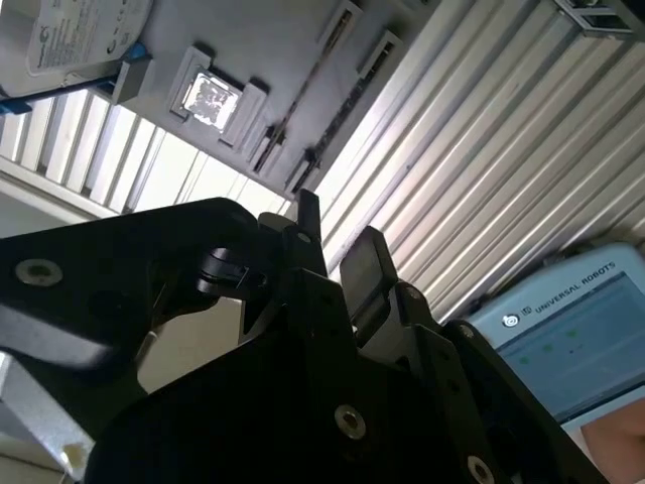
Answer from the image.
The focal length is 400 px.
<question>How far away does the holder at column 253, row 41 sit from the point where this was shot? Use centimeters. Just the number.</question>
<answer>29.2</answer>
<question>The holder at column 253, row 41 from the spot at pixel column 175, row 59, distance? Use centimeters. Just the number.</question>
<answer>6.1</answer>
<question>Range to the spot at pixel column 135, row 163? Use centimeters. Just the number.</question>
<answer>35.1</answer>
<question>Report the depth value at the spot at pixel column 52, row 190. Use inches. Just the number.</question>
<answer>14.4</answer>
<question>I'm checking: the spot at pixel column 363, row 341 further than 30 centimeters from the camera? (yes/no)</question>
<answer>No.</answer>
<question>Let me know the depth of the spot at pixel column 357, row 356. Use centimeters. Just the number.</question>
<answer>7.8</answer>
